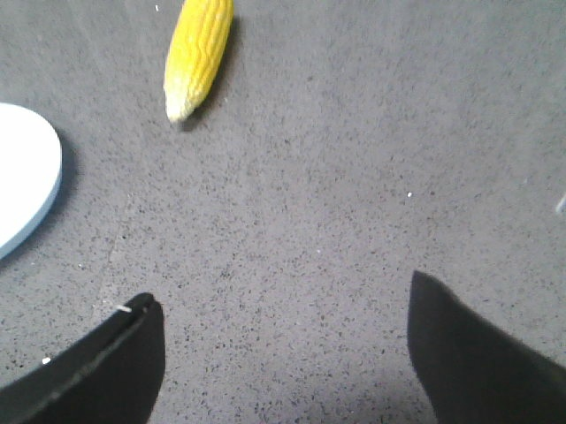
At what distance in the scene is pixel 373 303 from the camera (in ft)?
0.927

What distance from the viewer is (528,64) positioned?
42.4cm

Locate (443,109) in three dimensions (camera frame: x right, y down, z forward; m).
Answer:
(0.145, -0.083, 0.390)

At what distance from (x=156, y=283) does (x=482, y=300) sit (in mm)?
214

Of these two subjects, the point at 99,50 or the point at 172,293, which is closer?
the point at 172,293

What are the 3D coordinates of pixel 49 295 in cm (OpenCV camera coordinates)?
(-15.5, 6.3, 29.4)

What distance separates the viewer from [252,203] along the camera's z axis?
0.334 metres

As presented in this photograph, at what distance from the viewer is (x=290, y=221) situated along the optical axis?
0.323 m

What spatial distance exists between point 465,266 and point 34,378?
278mm

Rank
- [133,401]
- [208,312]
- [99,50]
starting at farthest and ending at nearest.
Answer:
[99,50]
[208,312]
[133,401]

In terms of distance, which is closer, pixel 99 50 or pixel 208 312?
pixel 208 312

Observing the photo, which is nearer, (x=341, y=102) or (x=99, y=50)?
(x=341, y=102)

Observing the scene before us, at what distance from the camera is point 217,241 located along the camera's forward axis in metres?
0.315

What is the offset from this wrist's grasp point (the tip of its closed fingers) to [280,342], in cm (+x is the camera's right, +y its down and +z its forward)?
(-0.3, 5.5, 15.3)

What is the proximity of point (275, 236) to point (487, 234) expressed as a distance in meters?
0.151

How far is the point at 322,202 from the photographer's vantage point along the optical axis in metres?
0.332

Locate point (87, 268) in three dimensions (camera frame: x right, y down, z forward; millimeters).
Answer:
(-135, 46, 305)

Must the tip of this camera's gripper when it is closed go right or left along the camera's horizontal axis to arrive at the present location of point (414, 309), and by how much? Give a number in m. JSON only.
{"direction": "right", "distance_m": 0.032}

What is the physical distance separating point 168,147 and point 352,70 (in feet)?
0.634

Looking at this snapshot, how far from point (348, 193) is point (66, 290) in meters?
0.212

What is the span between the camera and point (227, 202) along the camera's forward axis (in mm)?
336

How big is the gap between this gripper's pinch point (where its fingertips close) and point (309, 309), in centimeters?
17.0

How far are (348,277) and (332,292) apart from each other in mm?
15

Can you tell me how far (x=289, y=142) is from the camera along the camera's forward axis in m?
0.371

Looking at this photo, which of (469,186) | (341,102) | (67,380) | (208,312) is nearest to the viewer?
(67,380)

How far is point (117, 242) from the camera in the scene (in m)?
0.317

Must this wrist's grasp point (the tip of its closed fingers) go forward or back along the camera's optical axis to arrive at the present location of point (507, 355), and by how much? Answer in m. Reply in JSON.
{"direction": "back", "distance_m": 0.038}
